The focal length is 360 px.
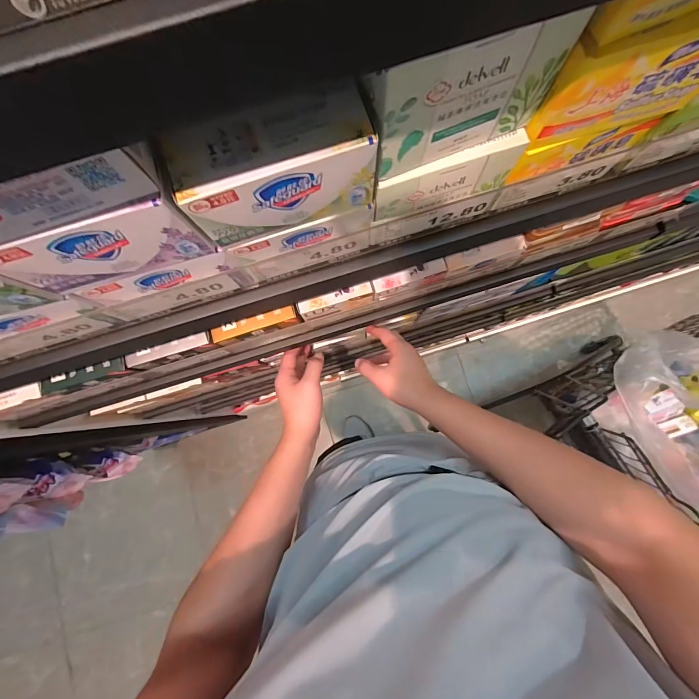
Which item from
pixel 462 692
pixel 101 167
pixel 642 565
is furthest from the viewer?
pixel 642 565

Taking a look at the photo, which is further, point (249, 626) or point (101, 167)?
point (249, 626)

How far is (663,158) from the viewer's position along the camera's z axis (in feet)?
0.926

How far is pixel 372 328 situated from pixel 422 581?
34.5 centimetres

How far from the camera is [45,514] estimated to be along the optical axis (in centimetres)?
77.9

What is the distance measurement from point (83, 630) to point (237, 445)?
2.939 feet

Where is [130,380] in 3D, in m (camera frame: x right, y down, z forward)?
(-0.280, 0.040, 0.464)

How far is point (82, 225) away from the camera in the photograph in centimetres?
16.7

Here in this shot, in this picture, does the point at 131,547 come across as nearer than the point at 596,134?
No

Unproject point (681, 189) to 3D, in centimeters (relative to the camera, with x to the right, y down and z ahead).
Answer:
(39.8, -19.2, 43.5)

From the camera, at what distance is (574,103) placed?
0.191 m

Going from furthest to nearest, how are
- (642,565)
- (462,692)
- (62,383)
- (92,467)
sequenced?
(92,467)
(62,383)
(642,565)
(462,692)

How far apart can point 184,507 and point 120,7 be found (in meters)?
1.844

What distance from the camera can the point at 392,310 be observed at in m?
0.500

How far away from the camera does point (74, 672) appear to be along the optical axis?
1400mm

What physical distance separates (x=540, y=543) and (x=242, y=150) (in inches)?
15.36

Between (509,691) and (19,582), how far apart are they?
1962 millimetres

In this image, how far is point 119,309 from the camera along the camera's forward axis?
0.843 feet

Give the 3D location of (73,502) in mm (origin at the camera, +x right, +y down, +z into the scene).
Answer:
(-693, 384, 908)

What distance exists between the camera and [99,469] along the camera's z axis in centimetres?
76.3

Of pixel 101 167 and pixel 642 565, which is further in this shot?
pixel 642 565

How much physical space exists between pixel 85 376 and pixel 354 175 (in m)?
0.405

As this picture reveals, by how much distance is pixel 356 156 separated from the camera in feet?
0.567
